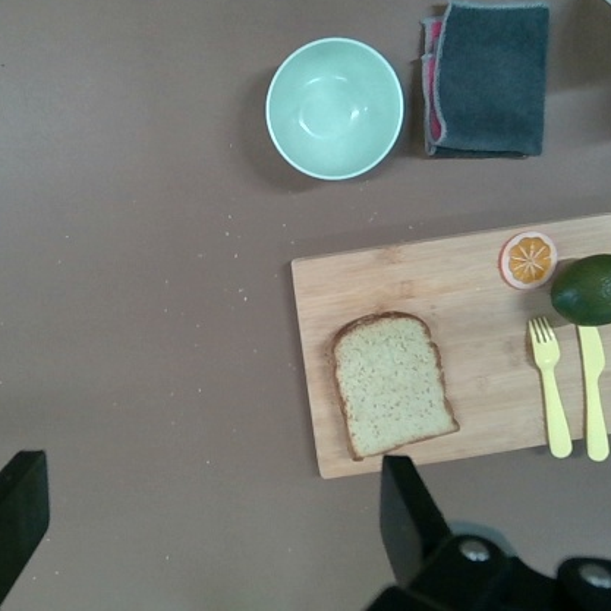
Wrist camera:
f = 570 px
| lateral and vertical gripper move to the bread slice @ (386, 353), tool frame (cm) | 14.1 right; 7.6 down |
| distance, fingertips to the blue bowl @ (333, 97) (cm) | 42.5 |
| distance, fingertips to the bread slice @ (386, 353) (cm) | 41.6 |
